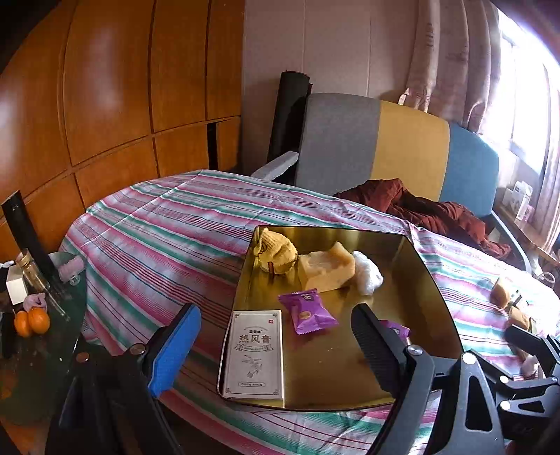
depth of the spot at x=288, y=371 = 215 millimeters
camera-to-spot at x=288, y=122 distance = 1057 millimeters
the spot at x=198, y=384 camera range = 197 millimeters
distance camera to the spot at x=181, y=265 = 352 millimeters
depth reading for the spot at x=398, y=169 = 869 millimeters
